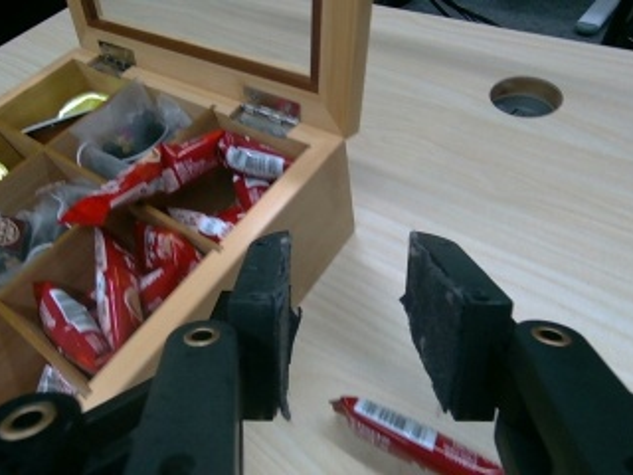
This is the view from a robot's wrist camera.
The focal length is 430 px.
I'd like the distance from the camera to point (548, 159).
(1) 41 centimetres (2) 28 centimetres
-> (2) 28 centimetres
How far is point (558, 44) located from point (133, 282)?
(1) 19 centimetres (2) 37 centimetres (3) 10 centimetres
-> (2) 37 centimetres
Say the depth of point (347, 339).
(1) 22 centimetres (2) 15 centimetres (3) 33 centimetres
-> (1) 22 centimetres
How far away does point (558, 44) sit from the point where this was shot?
(1) 35 centimetres (2) 73 centimetres (3) 17 centimetres
-> (1) 35 centimetres
Point (390, 190) and point (347, 339): distance?
(1) 11 centimetres (2) 18 centimetres (3) 6 centimetres
-> (1) 11 centimetres
Work out how far point (157, 183) is from the camera's viewpoint.
(1) 13 centimetres (2) 20 centimetres
-> (2) 20 centimetres
